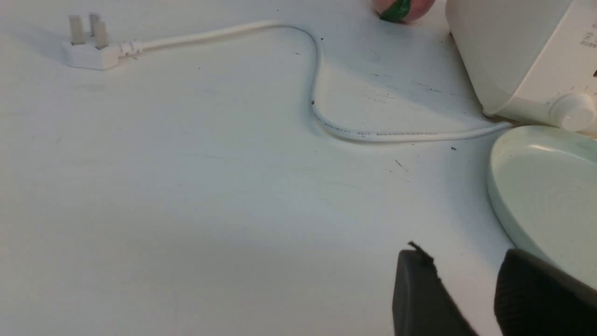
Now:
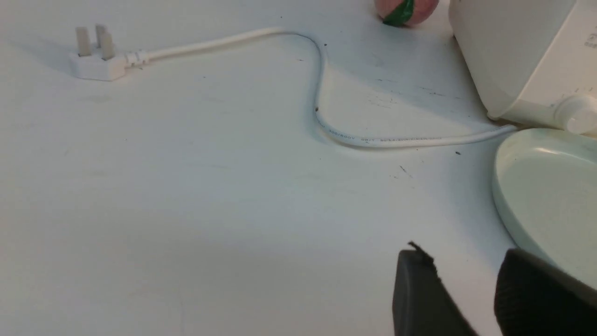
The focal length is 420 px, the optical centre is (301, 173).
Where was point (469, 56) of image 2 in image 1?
[466, 53]
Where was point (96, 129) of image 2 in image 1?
[89, 119]
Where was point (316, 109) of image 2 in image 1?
[312, 102]
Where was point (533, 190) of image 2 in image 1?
[528, 186]
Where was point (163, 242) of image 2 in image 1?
[156, 233]
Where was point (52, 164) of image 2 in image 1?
[43, 153]
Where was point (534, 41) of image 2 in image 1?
[531, 38]
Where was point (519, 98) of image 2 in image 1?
[515, 95]
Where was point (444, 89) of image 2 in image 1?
[440, 85]
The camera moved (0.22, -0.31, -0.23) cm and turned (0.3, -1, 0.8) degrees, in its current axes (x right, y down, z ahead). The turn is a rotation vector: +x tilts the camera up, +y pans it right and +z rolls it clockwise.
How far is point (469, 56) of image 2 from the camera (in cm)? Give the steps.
Match in image 1: (466, 53)
Lens distortion: small
With the camera's turn undone = (466, 53) rotated by (-0.3, 1, -0.8) degrees = (473, 52)
Shift in x = 473 - 469 = 4 px, too small to triangulate
Depth ~ 43.5 cm
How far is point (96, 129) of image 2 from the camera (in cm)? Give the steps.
Match in image 1: (89, 119)
Lens distortion: small
With the camera's turn undone = (89, 119) rotated by (-0.3, 1, -0.8) degrees = (98, 125)
Shift in y = 125 - 129 = -4 px, too small to triangulate
Depth ~ 28.5 cm
